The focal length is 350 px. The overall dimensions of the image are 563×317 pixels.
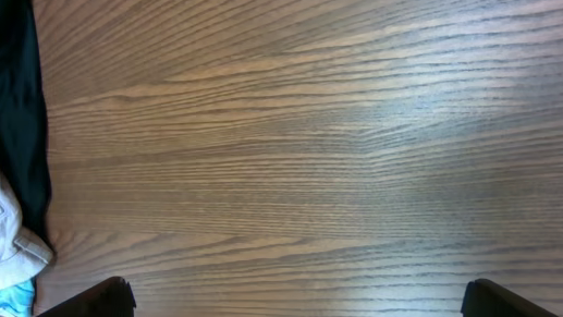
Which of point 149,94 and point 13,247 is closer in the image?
point 149,94

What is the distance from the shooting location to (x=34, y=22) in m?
0.447

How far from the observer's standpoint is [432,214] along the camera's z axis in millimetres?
260

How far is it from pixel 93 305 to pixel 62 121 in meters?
0.445

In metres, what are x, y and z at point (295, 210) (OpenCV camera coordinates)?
(0.013, 0.047, 0.315)

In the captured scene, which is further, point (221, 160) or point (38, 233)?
point (38, 233)

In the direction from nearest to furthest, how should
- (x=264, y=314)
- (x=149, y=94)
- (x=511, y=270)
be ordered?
1. (x=511, y=270)
2. (x=264, y=314)
3. (x=149, y=94)

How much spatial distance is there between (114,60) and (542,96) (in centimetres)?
39.6

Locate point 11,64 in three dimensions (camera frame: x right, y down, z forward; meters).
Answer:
(-0.333, -0.115, 0.451)

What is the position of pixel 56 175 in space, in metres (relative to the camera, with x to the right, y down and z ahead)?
(-0.295, 0.023, 0.473)

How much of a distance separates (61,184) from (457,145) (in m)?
0.472

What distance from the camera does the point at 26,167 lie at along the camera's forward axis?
46.5cm

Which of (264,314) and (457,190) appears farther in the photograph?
(264,314)

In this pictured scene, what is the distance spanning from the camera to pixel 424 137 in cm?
25.6

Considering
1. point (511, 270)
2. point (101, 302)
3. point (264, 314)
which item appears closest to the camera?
point (101, 302)

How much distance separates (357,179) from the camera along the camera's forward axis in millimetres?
284

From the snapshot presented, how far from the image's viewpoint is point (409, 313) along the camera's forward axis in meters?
0.279

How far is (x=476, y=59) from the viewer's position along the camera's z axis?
0.769 ft

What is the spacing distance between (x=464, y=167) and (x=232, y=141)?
7.86 inches

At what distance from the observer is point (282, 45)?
30.0 cm

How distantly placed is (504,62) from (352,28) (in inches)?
4.30

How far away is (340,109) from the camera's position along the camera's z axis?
28.4cm

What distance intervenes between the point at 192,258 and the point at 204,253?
19 millimetres
